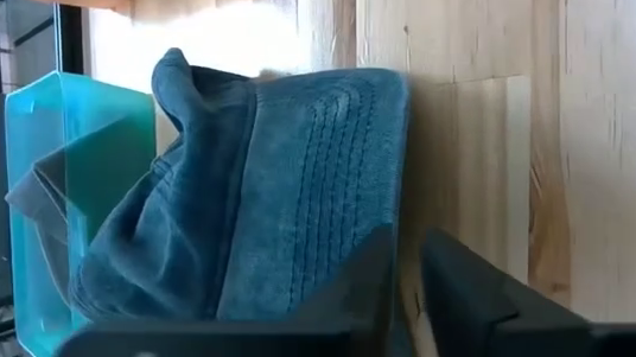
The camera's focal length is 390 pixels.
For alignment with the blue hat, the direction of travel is left.
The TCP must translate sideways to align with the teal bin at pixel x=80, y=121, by twenty-four centimetres left.
